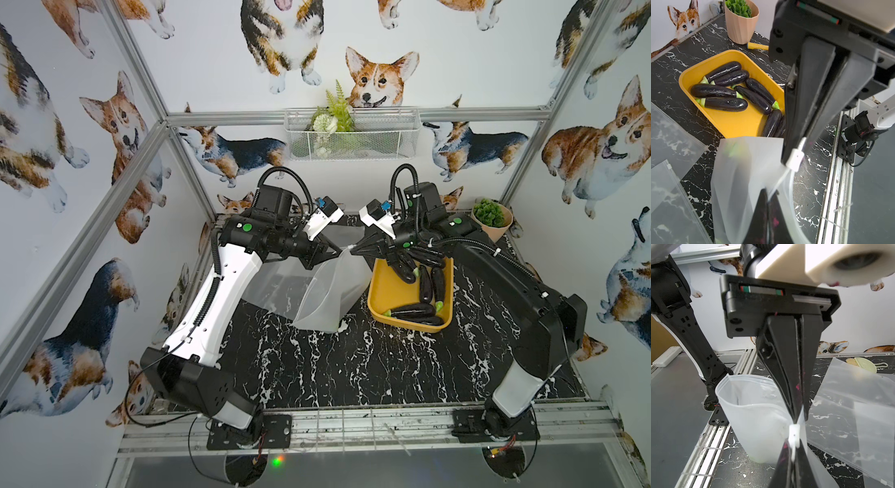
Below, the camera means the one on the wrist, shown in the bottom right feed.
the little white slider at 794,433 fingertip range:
0.01 m.
